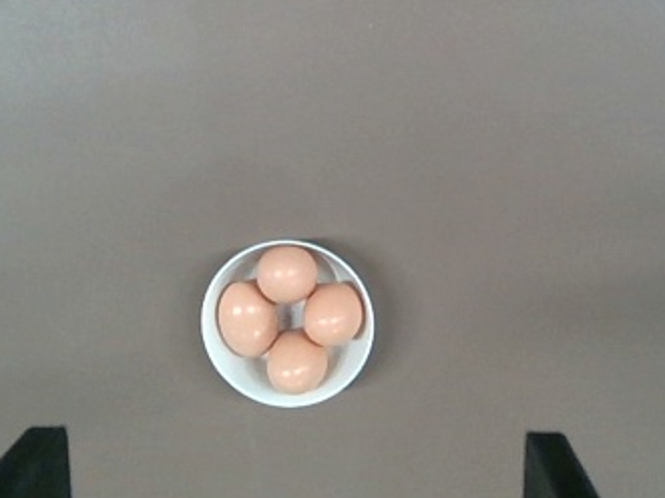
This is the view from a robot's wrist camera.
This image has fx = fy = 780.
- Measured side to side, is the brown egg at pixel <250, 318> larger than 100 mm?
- Nope
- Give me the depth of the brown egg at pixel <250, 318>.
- Looks like 53 cm.
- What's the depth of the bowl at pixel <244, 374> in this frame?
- It's about 54 cm away.
